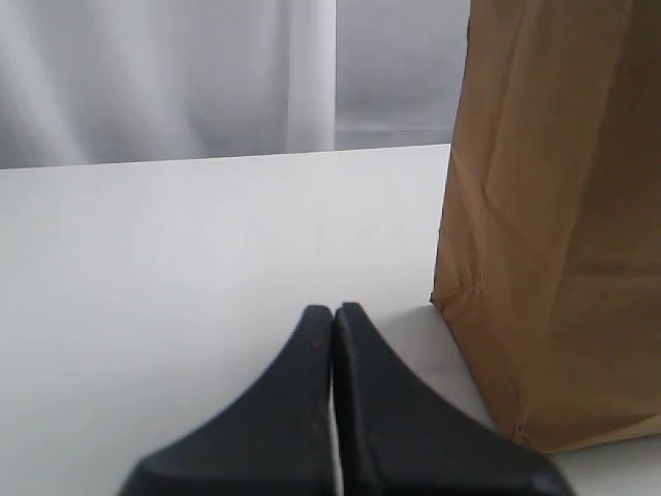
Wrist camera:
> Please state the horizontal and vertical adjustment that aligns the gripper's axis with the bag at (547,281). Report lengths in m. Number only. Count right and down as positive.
[0.101, 0.037]
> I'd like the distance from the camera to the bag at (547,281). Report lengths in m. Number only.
0.240
